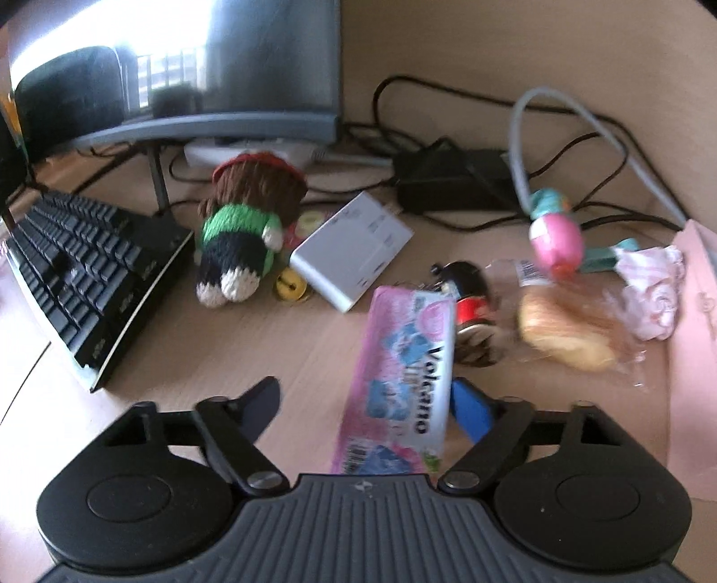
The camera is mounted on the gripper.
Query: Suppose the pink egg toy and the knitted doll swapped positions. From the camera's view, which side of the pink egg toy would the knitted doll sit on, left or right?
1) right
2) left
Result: 1) right
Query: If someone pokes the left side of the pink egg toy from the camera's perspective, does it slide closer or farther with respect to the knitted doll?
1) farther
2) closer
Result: 1) farther
